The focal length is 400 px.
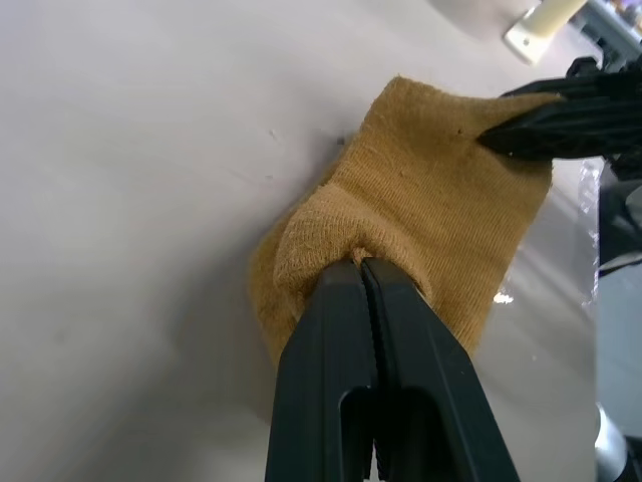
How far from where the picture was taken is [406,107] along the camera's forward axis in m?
0.16

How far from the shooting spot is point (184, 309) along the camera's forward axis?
0.387 feet

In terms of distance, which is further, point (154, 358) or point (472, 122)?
point (472, 122)

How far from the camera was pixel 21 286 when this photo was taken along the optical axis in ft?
0.34

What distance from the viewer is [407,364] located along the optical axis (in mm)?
62

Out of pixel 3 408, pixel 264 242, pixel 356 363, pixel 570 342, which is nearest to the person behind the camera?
pixel 356 363

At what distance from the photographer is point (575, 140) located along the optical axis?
0.16m

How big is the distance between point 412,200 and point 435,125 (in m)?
0.04

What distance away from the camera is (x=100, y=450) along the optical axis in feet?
0.31

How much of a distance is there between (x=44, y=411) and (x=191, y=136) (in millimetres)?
105

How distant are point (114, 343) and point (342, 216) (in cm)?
7.0

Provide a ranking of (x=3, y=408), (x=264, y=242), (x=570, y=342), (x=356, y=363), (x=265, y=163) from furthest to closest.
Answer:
(x=570, y=342), (x=265, y=163), (x=264, y=242), (x=3, y=408), (x=356, y=363)

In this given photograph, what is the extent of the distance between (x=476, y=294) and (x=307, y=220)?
6.9cm

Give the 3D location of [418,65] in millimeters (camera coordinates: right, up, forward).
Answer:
(70, 127, 282)

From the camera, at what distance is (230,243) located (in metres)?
0.14

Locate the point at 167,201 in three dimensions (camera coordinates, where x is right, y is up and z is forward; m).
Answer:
(-0.053, 0.014, 0.136)

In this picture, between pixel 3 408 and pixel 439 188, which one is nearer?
pixel 3 408

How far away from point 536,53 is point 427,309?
45.9 centimetres

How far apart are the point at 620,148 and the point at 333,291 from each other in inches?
6.45

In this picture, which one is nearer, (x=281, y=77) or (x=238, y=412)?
(x=238, y=412)

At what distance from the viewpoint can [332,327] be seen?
6.6cm

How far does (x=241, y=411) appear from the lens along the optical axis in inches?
4.32

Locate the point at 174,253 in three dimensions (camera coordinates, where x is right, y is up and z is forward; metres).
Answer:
(-0.047, -0.003, 0.126)
